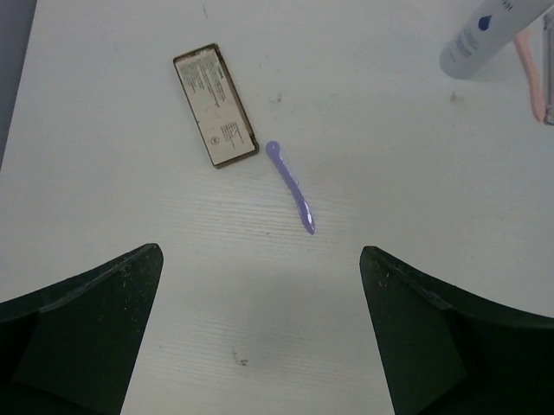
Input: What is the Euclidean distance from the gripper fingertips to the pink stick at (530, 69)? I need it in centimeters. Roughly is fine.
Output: roughly 40 cm
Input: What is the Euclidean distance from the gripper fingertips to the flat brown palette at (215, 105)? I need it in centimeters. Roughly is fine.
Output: roughly 25 cm
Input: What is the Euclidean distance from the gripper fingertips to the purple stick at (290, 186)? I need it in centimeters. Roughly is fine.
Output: roughly 21 cm
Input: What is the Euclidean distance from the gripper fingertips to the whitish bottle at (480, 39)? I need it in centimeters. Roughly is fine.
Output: roughly 31 cm
